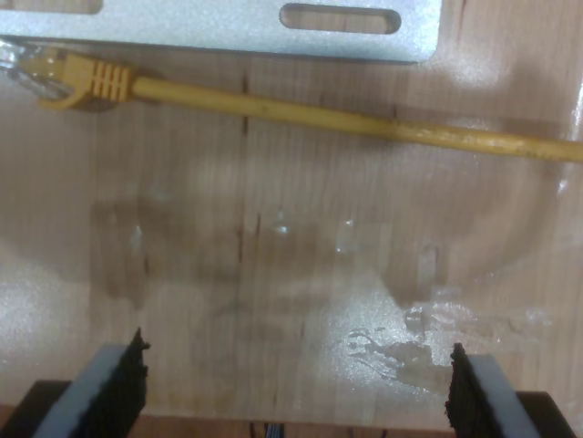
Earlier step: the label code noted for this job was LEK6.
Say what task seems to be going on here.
Handling a network cable
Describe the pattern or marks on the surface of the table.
The light wooden surface has a fine grain with dark streaks and shiny, glossy patches.
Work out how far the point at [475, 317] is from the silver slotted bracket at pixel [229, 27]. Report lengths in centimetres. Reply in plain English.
distance from the point at [475, 317] to the silver slotted bracket at pixel [229, 27] is roughly 11 cm
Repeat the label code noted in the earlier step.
LEK6
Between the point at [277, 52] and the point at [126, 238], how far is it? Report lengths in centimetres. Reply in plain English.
Measured in 3D, the distance from the point at [126, 238] to the point at [277, 52] is 7 cm.
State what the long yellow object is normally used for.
Connecting devices to a network
